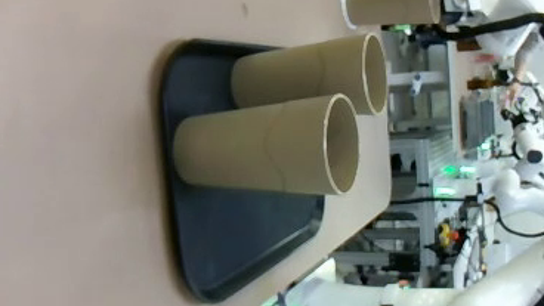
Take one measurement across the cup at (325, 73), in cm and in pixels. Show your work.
Real span: about 16.9 cm
Opposite edges: (232, 73), (385, 73)
Span in pixels = 385 - 232 = 153 px
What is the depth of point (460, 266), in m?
2.752
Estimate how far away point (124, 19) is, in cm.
41.9
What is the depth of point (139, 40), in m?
0.439
